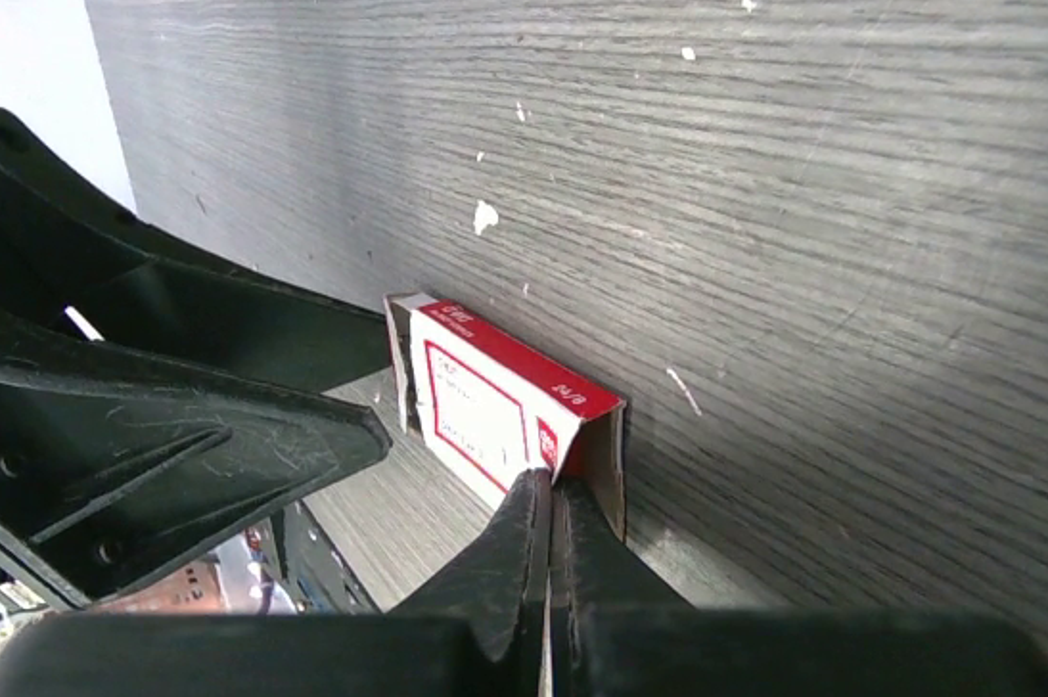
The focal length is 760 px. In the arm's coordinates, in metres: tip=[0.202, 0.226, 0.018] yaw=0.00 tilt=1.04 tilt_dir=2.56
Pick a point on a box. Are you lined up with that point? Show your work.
Box: pixel (502, 410)
Going straight down, the gripper lands at: (589, 476)
Offset right in the picture ≈ -0.015 m
Offset up in the picture ≈ 0.012 m
Picture right, in the arm's axes = (cos(yaw), sin(yaw)) = (cos(0.00), sin(0.00)) = (1.000, 0.000)
Picture up, in the arm's axes = (-sin(yaw), cos(yaw)) = (0.000, 1.000)
Move = offset right * picture right + offset up * picture up = -0.015 * (1.000, 0.000) + 0.012 * (0.000, 1.000) = (-0.015, 0.012) m
New position = tip + move = (0.202, 0.226) + (-0.015, 0.012) = (0.187, 0.238) m
Distance to move = sqrt((-0.015)^2 + 0.012^2) = 0.019 m
Lined up (within 0.02 m)? 0.019 < 0.02, so yes
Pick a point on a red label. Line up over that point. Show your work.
Red label: pixel (579, 395)
Going straight down, the gripper lands at: (589, 476)
Offset right in the picture ≈ 0.006 m
Offset up in the picture ≈ 0.021 m
Picture right, in the arm's axes = (cos(yaw), sin(yaw)) = (cos(0.00), sin(0.00)) = (1.000, 0.000)
Picture up, in the arm's axes = (-sin(yaw), cos(yaw)) = (0.000, 1.000)
Move = offset right * picture right + offset up * picture up = 0.006 * (1.000, 0.000) + 0.021 * (0.000, 1.000) = (0.006, 0.021) m
New position = tip + move = (0.202, 0.226) + (0.006, 0.021) = (0.208, 0.247) m
Distance to move = sqrt(0.006^2 + 0.021^2) = 0.022 m
Lined up before the move (within 0.02 m)? 0.022 >= 0.02, so no
